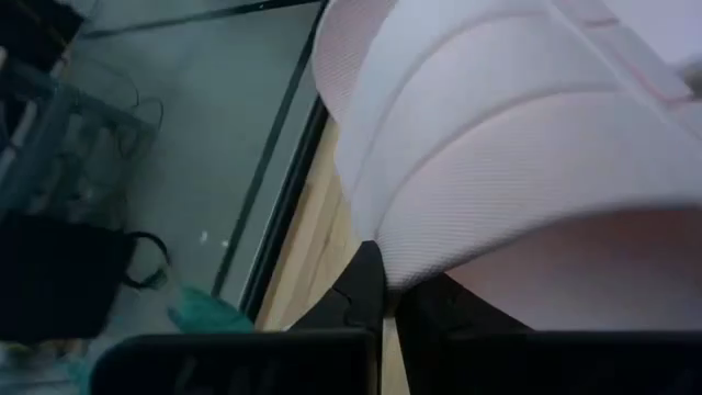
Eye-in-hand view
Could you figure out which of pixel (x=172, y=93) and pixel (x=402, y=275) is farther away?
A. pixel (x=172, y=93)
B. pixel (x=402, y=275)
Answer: A
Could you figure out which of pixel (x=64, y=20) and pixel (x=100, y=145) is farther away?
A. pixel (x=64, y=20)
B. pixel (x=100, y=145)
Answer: A
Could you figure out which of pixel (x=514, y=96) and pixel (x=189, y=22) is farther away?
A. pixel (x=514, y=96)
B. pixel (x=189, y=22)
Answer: B
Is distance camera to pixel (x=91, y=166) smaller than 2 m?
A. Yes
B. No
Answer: B
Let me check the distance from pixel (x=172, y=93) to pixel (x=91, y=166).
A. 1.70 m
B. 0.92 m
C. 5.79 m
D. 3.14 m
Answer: B
